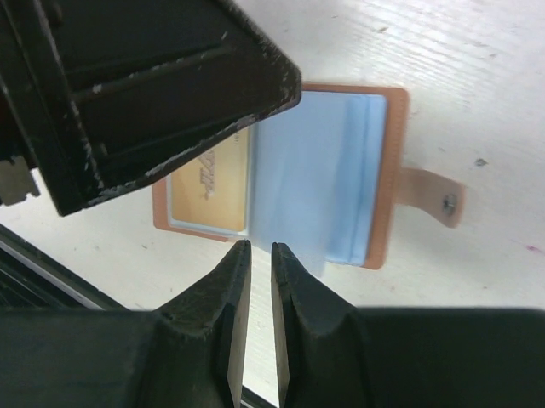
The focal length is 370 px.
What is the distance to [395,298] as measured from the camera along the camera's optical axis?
22.7cm

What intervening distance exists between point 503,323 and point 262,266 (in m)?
0.222

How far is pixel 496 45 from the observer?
177mm

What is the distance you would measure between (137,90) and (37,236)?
29.3 cm

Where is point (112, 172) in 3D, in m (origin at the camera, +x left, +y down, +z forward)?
(0.037, -0.007, 0.085)

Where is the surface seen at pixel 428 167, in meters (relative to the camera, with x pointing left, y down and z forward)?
(-0.085, -0.020, 0.202)

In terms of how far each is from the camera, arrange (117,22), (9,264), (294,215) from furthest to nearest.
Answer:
1. (9,264)
2. (294,215)
3. (117,22)

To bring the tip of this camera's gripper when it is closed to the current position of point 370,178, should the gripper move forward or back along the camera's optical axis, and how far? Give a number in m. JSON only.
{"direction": "forward", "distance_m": 0.058}

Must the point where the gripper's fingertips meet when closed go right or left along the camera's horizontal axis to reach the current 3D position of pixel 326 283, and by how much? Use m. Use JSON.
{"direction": "right", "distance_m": 0.040}

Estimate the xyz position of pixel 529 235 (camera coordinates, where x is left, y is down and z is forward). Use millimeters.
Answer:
(-135, 17, 194)

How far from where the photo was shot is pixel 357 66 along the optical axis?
0.200 m

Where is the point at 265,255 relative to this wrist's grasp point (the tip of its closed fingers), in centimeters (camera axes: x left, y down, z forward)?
(0.0, 1.7, 9.9)

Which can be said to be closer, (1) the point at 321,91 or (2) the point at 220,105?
(2) the point at 220,105

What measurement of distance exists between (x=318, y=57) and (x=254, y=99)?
108 mm

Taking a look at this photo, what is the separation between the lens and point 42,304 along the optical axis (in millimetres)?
325

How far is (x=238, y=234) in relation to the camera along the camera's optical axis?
251 mm

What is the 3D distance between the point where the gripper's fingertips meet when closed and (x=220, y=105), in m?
0.064

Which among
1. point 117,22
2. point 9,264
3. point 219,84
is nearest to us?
point 117,22

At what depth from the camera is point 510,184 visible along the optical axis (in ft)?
0.626

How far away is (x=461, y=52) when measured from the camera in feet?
0.599

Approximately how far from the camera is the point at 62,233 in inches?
12.09

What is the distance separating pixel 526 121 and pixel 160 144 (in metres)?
0.178

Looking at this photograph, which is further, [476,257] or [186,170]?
[186,170]

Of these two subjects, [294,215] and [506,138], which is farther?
[294,215]

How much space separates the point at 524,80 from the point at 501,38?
23 mm

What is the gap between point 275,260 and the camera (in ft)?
0.405

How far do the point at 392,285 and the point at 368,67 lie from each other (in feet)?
0.418
